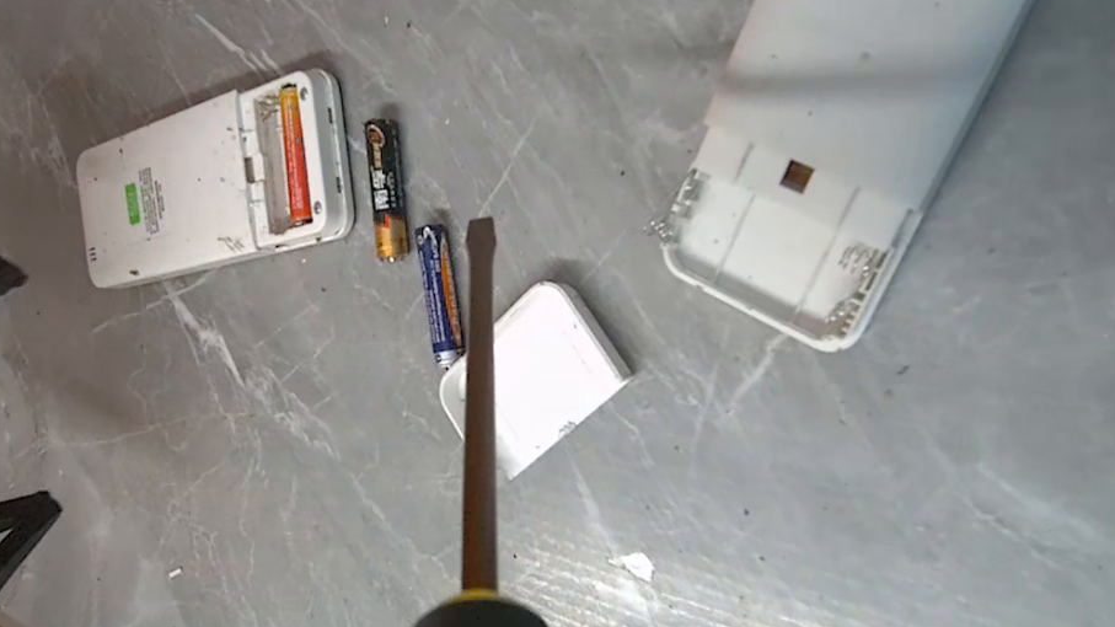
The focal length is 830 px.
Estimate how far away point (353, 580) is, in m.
0.304
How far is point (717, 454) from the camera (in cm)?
22.5
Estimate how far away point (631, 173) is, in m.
0.233
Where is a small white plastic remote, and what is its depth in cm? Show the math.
Pixel: (176, 202)
Edges: (196, 104), (234, 263)
Size in the image = sqrt((234 - 196)**2 + (263 - 104)**2) = 163 px
Physical size ~ 5.7 cm
Depth = focal length * physical size / size in the image = 830 * 5.7 / 163 = 29.0 cm
